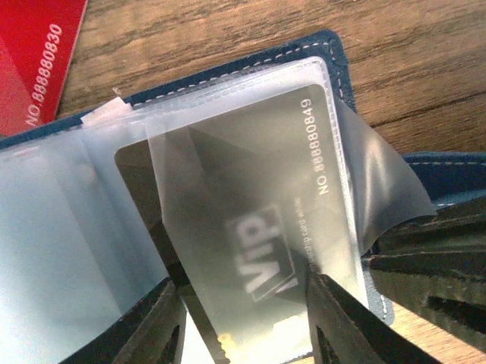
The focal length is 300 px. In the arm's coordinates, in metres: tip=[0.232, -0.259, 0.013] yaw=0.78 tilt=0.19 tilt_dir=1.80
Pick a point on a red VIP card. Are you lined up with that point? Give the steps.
Red VIP card: pixel (39, 29)
Where the gripper would land: (248, 292)
Offset right in the picture ≈ -0.051 m
Offset up in the picture ≈ 0.077 m
Picture right, in the arm's axes = (cos(yaw), sin(yaw)) = (cos(0.78), sin(0.78)) = (0.711, 0.703)
Picture up, in the arm's axes = (-sin(yaw), cos(yaw)) = (-0.703, 0.711)
Move = offset right × picture right + offset up × picture up = -0.051 × (0.711, 0.703) + 0.077 × (-0.703, 0.711) = (-0.090, 0.019) m
Target = tip + move = (0.232, -0.259) + (-0.090, 0.019) = (0.142, -0.240) m
Distance to move = √((-0.090)² + 0.019²) = 0.092 m
Lined up (within 0.02 m)? 0.092 ≥ 0.02, so no
